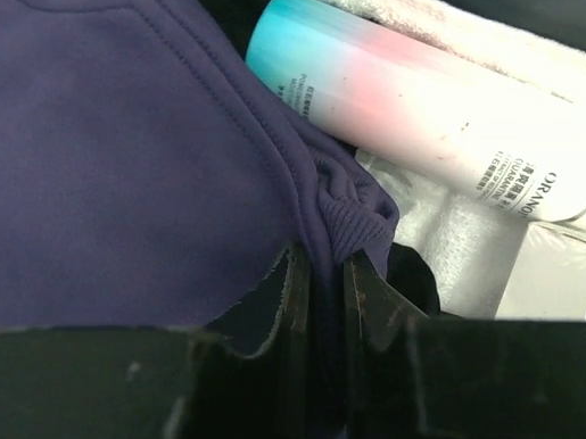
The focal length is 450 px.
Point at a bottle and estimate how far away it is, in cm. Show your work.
Position in the image: (423, 108)
Opposite edges: (439, 179), (485, 68)
Size in pixels = sqrt((485 - 439)^2 + (179 - 68)^2) = 120 px
Physical size: about 4.0 cm
Depth = focal length * physical size / size in pixels = 450 * 4.0 / 120 = 15.0 cm
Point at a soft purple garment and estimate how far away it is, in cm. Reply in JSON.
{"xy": [143, 180], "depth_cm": 15.7}
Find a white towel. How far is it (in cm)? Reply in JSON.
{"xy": [467, 241], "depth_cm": 17.7}
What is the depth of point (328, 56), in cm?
15.2
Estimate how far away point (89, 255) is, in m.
0.155
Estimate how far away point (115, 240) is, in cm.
15.5
